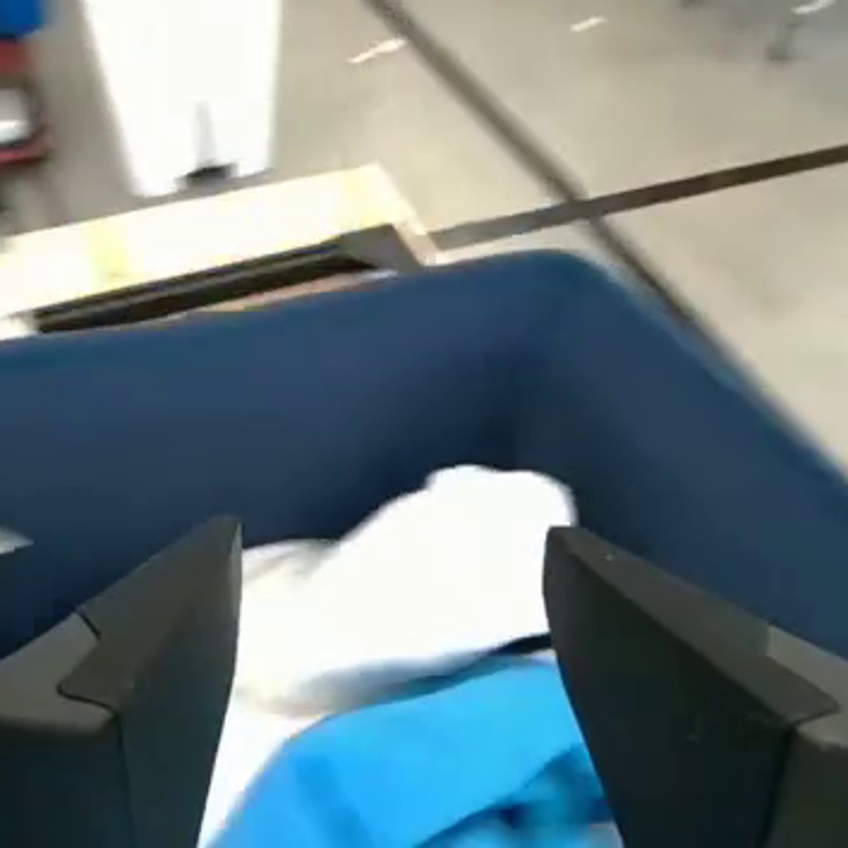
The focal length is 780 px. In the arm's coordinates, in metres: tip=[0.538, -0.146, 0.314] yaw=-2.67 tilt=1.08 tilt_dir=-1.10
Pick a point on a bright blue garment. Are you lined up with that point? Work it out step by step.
Bright blue garment: pixel (453, 753)
Going straight down, the gripper lands at: (366, 766)
Error right in the picture ≈ 0.021 m
Error up in the picture ≈ 0.004 m
Picture right, in the arm's axes = (cos(yaw), sin(yaw)) = (cos(-2.67), sin(-2.67)) = (-0.891, -0.454)
Picture up, in the arm's axes = (-sin(yaw), cos(yaw)) = (0.454, -0.891)
Move = error right × picture right + error up × picture up = 0.021 × (-0.891, -0.454) + 0.004 × (0.454, -0.891) = (-0.017, -0.013) m
Goal = tip + move = (0.538, -0.146) + (-0.017, -0.013) = (0.521, -0.159) m
Distance to move = √((-0.017)² + (-0.013)²) = 0.021 m
Lined up (within 0.02 m)? 0.021 ≥ 0.02, so no
